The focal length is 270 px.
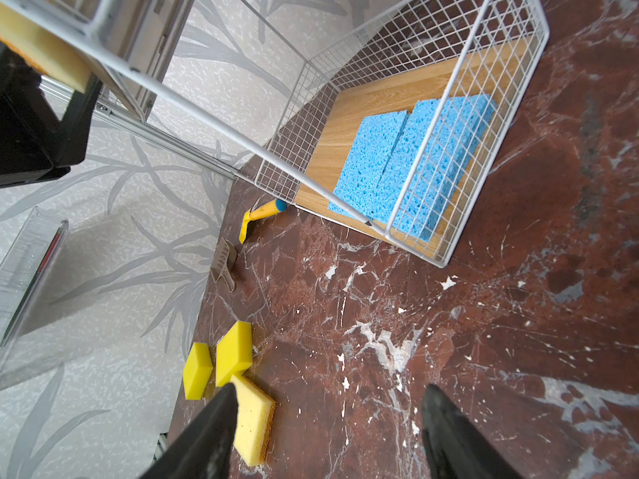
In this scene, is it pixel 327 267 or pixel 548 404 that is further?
pixel 327 267

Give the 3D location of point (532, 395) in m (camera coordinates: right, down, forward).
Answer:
(0.131, 0.090, 0.162)

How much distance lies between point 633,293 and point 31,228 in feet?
2.761

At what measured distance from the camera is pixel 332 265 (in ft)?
1.159

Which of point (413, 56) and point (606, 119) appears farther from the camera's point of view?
point (413, 56)

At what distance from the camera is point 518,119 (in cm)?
21.8

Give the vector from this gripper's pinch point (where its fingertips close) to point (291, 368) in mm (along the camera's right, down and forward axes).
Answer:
(-38, 109, 264)

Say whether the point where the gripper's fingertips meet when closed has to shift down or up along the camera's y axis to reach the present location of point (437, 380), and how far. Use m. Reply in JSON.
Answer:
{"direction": "down", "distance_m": 0.052}

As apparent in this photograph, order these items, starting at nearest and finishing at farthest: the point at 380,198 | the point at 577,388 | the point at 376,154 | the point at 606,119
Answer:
the point at 577,388 < the point at 606,119 < the point at 380,198 < the point at 376,154

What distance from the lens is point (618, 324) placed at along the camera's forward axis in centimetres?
14.4

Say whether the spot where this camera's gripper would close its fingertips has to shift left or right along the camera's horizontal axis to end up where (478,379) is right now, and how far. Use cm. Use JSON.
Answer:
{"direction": "right", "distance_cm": 11.1}

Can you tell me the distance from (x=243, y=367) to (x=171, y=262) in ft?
1.600

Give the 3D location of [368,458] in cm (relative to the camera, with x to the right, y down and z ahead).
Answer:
(4.3, 18.0, 23.5)

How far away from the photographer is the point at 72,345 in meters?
0.638

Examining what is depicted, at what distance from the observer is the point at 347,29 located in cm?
48.2

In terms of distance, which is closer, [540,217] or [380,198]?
[540,217]

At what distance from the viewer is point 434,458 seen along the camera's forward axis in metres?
0.082

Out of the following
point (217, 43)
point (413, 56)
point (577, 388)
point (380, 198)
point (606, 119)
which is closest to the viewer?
point (577, 388)

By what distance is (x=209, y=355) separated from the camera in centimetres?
59.1

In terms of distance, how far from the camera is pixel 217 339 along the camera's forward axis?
590 millimetres

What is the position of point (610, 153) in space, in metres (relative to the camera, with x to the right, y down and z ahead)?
(0.185, -0.051, 0.167)

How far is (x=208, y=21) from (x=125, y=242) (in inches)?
21.54

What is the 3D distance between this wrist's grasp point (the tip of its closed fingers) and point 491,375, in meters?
0.151

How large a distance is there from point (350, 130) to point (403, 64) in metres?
0.102

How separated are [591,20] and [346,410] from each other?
0.366 meters

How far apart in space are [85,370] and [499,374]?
841mm

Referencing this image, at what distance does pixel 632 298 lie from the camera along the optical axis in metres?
0.142
